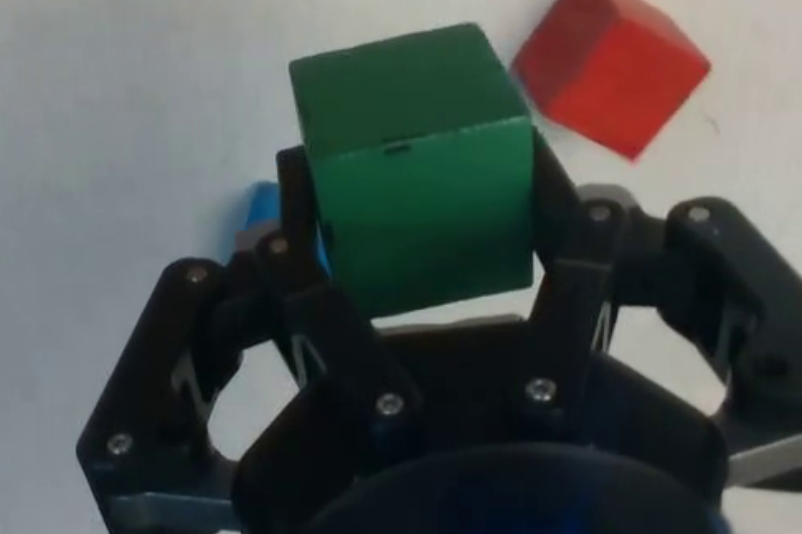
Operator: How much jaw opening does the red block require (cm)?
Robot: 6.8cm
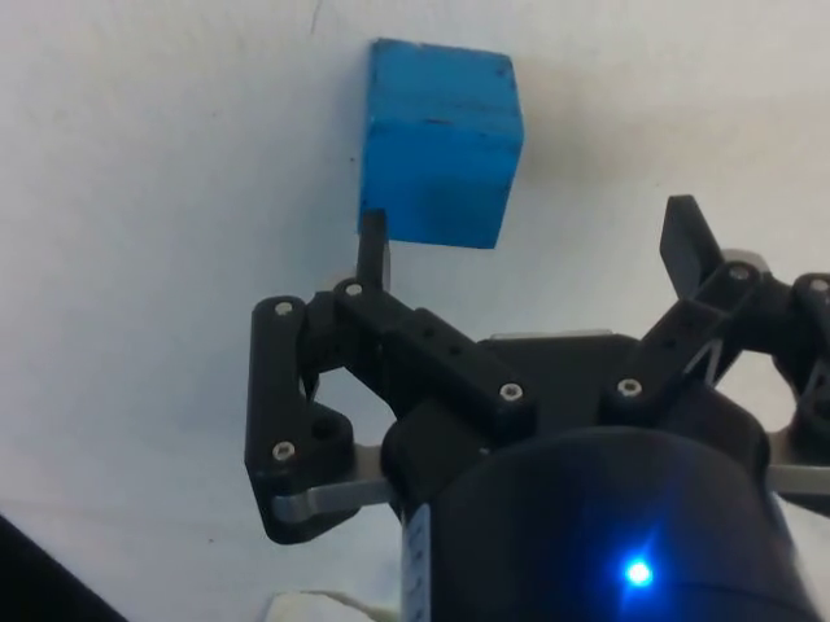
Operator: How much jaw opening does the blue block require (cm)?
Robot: 4.9cm
